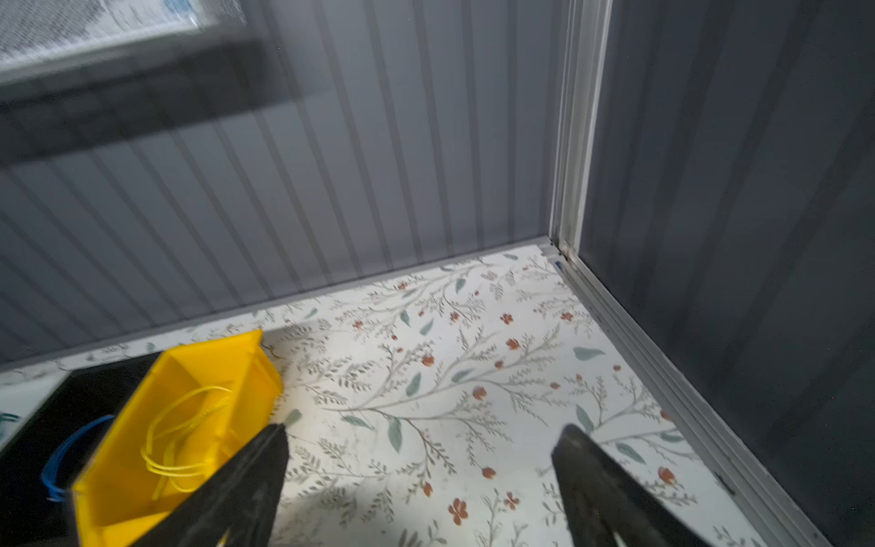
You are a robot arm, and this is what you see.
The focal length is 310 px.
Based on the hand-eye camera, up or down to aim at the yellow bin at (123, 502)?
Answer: down
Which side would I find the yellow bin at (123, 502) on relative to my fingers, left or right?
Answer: left
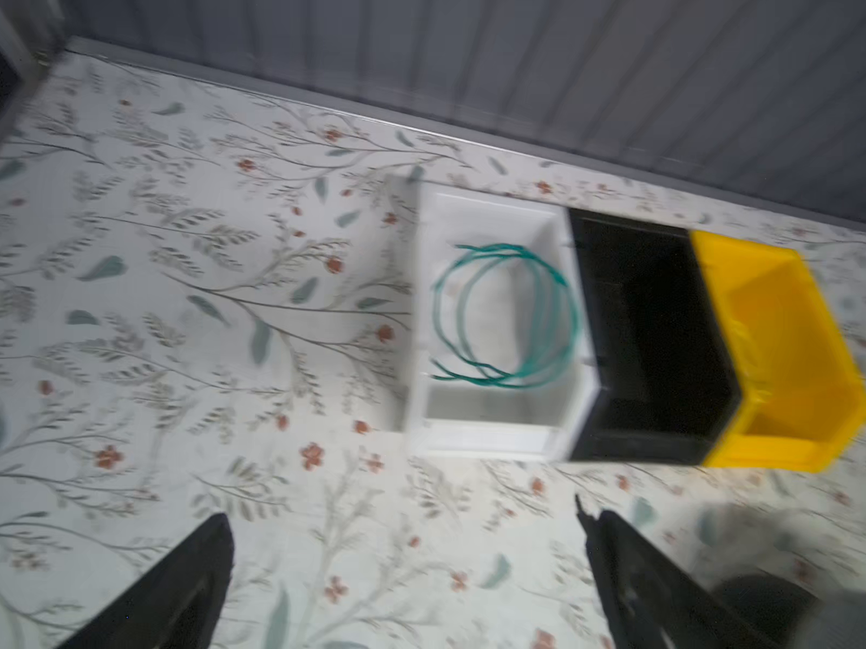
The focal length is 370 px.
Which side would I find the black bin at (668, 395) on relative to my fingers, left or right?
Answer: right
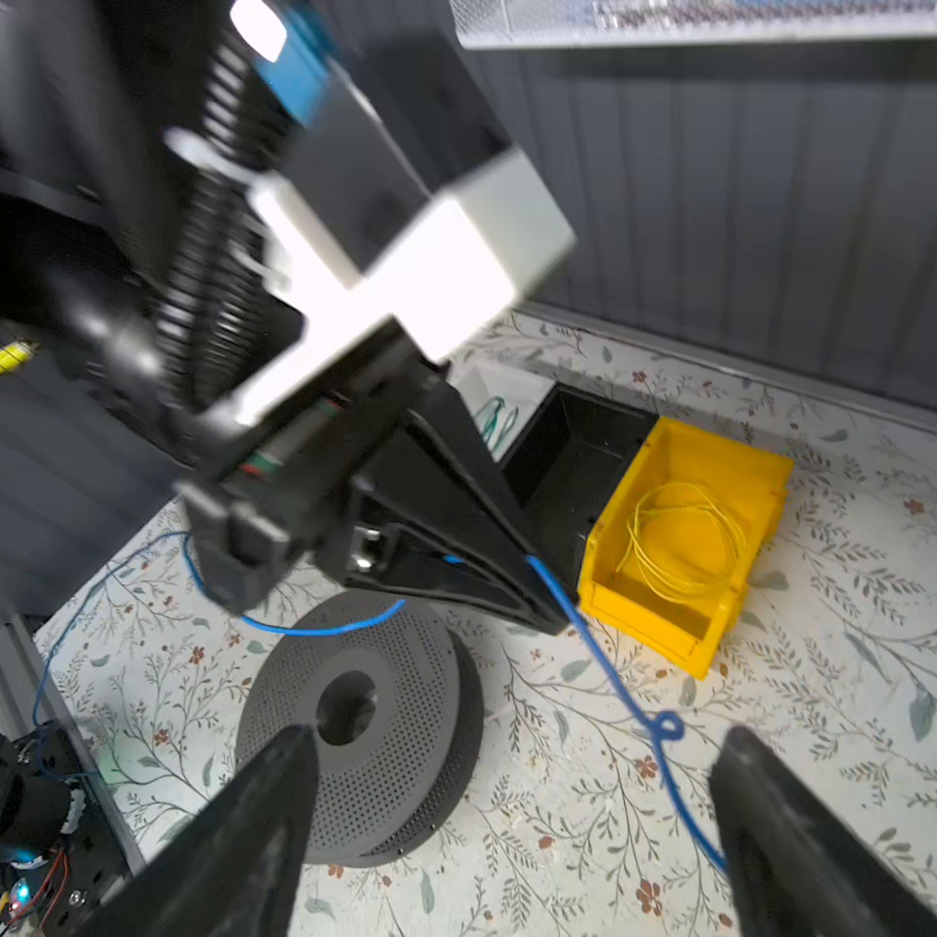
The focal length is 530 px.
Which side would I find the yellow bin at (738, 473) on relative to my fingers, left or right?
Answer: right
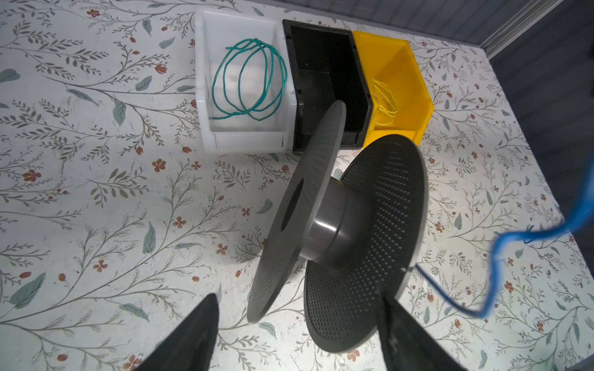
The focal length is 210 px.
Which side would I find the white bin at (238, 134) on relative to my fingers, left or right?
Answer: left
